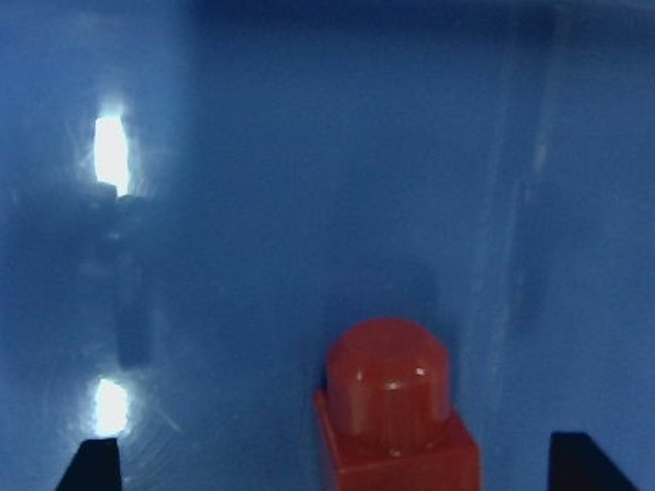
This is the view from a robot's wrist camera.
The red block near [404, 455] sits 15 centimetres from the camera.
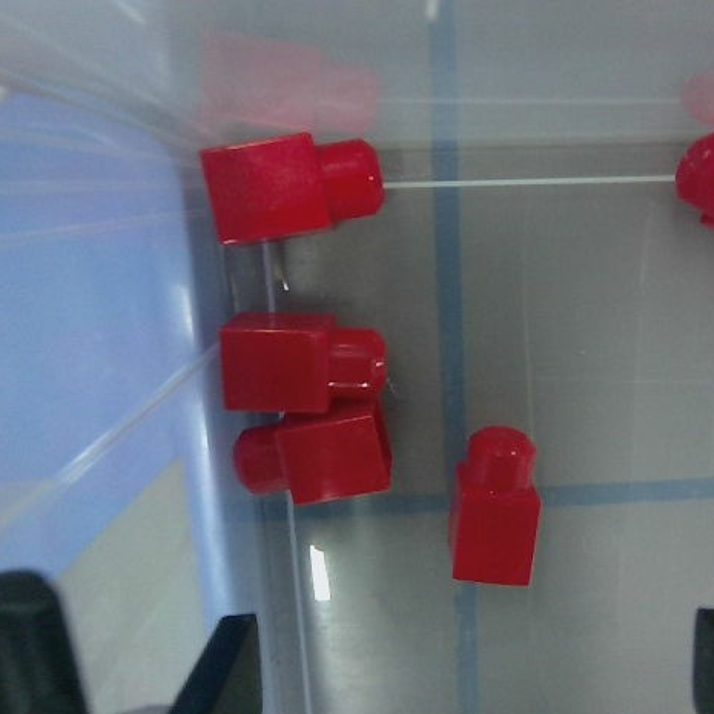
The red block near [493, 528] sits 35 centimetres from the camera.
